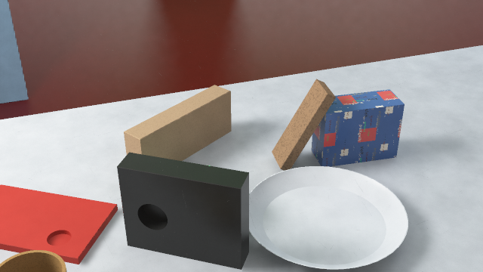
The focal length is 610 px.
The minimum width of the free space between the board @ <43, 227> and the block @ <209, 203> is 4 cm.
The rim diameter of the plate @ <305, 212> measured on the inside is 18 cm.
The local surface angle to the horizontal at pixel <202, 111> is 89 deg.
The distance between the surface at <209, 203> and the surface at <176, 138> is 21 cm.
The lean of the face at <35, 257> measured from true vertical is 0 deg.
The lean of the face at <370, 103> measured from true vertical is 90 deg.
